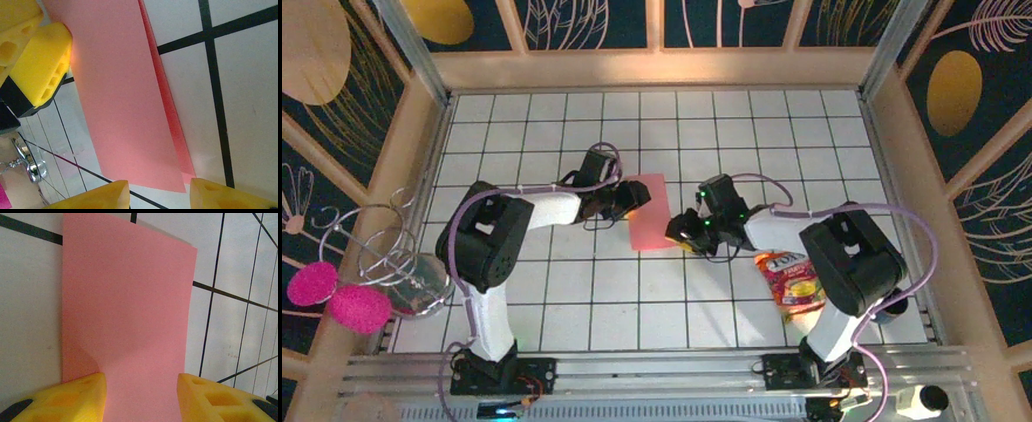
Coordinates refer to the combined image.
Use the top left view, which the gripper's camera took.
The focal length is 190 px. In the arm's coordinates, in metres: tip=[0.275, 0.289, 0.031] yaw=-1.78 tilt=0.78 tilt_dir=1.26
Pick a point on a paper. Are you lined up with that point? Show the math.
Paper: pixel (120, 96)
Spot straight below the gripper: (182, 170)
Error right in the picture ~ -0.048 m
Error up in the picture ~ 0.034 m
Picture right, in the arm's axes = (cos(yaw), sin(yaw)) = (cos(-1.78), sin(-1.78)) = (-0.208, -0.978)
Picture up, in the arm's axes = (-sin(yaw), cos(yaw)) = (0.978, -0.208)
Move = error right * picture right + error up * picture up = -0.048 * (-0.208, -0.978) + 0.034 * (0.978, -0.208) = (0.043, 0.040) m
Target = tip + move = (0.275, 0.289) + (0.043, 0.040) = (0.318, 0.329) m
Distance to move = sqrt(0.043**2 + 0.040**2) = 0.059 m
Lined up (within 0.02 m)? 0.059 >= 0.02, so no
